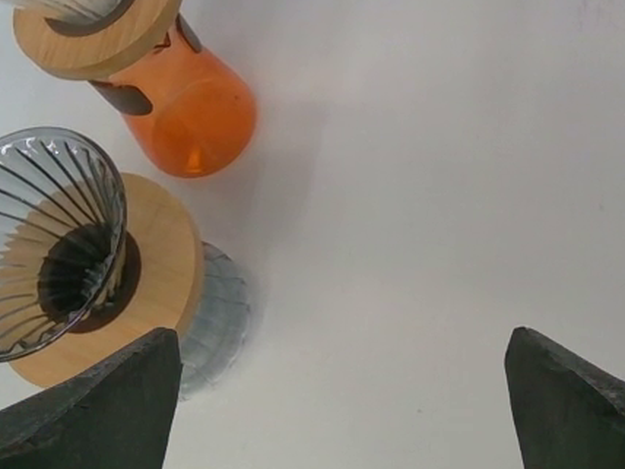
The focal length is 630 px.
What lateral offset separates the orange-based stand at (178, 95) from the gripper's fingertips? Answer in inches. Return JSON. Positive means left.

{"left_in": 4.1}

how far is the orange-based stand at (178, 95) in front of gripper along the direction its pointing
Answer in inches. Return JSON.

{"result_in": 9.8}

